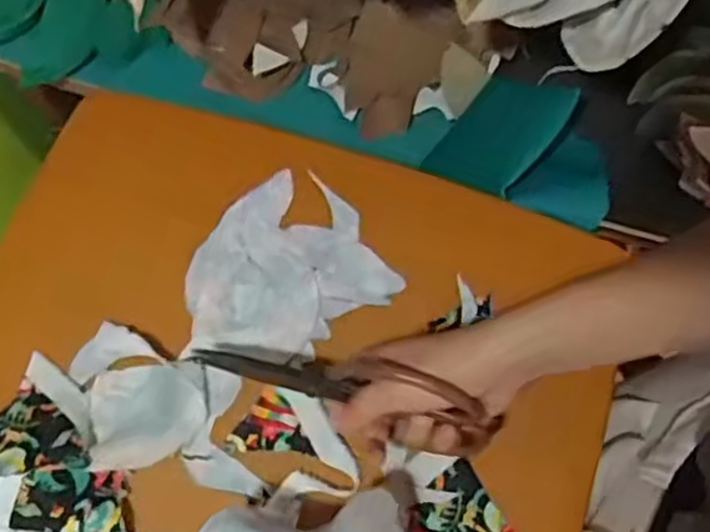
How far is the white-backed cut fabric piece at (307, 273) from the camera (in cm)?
58.5
